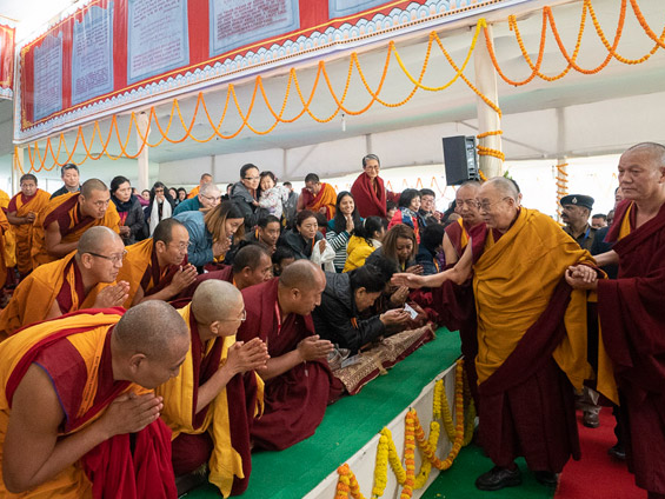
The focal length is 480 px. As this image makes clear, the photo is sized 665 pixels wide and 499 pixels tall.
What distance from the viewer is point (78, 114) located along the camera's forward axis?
883cm

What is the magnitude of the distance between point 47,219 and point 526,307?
145 inches

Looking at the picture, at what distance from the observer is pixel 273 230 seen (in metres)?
4.34

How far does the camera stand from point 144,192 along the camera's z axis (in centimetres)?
833

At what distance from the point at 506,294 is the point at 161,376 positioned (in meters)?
1.88

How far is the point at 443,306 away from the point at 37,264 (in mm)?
3846

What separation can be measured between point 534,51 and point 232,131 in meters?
7.21

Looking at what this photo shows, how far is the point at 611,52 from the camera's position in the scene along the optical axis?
401cm

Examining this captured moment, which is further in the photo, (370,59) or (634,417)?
(370,59)

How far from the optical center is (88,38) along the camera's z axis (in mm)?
8749

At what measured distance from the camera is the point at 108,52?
8.32 meters

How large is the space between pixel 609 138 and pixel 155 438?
10086 millimetres

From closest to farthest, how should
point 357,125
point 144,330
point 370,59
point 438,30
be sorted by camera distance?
point 144,330 < point 438,30 < point 370,59 < point 357,125

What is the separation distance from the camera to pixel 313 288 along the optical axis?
2.44 m

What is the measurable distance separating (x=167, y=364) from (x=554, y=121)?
34.0 ft

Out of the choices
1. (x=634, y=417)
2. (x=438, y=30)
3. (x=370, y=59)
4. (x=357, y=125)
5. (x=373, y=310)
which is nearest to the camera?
(x=634, y=417)

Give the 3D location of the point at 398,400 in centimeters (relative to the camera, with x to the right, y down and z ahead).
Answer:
(39, 89, 284)

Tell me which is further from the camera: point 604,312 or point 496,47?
point 496,47

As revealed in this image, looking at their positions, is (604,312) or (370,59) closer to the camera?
(604,312)

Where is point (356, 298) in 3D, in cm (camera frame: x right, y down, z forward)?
(16, 33, 324)

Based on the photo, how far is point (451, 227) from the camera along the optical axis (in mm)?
3557

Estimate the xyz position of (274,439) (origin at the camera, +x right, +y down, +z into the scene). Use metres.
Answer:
(-0.28, 0.91, 2.31)

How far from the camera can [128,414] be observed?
147 centimetres
